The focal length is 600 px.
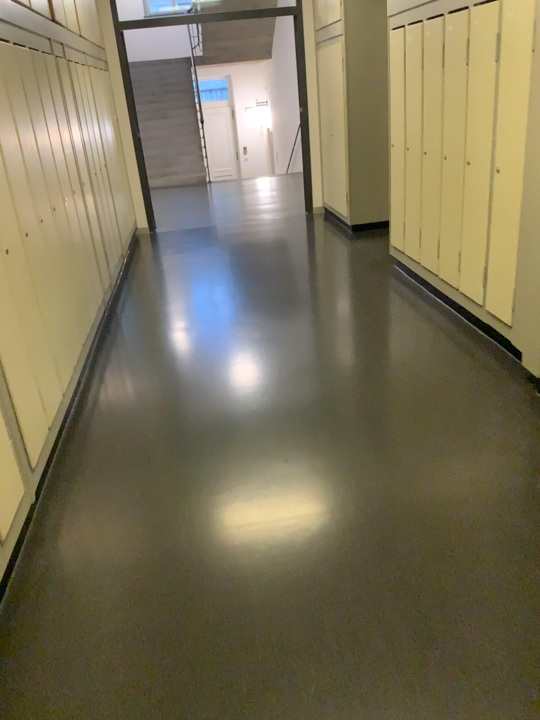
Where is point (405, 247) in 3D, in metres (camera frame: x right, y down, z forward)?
(1.07, -0.82, 4.70)

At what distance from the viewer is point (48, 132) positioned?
128 inches

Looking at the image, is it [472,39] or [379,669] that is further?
[472,39]

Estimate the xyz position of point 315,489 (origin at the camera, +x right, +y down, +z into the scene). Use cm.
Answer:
(18, 55, 239)

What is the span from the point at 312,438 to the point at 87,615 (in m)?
1.23

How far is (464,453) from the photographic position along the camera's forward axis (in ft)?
8.23

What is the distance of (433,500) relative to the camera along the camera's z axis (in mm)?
2250

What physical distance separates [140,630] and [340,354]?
2074mm

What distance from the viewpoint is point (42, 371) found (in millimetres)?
2543

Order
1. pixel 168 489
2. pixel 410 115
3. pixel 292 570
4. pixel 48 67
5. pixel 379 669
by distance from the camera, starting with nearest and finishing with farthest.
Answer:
pixel 379 669 → pixel 292 570 → pixel 168 489 → pixel 48 67 → pixel 410 115

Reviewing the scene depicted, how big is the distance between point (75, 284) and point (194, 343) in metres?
0.83

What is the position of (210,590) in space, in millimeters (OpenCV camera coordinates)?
(-187, 772, 1940)

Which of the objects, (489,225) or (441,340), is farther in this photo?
(441,340)

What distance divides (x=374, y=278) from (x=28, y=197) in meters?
2.91

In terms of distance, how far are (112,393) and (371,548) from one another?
1833mm

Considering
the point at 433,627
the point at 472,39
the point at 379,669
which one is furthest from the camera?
the point at 472,39

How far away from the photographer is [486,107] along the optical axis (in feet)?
10.2

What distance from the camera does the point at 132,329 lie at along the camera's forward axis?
13.9ft

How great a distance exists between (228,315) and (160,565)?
8.03ft

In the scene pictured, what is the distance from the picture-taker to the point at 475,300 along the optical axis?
3566 mm

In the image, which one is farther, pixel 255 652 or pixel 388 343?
pixel 388 343

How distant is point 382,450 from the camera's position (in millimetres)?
2598

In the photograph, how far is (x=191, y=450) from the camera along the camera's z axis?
8.95 ft
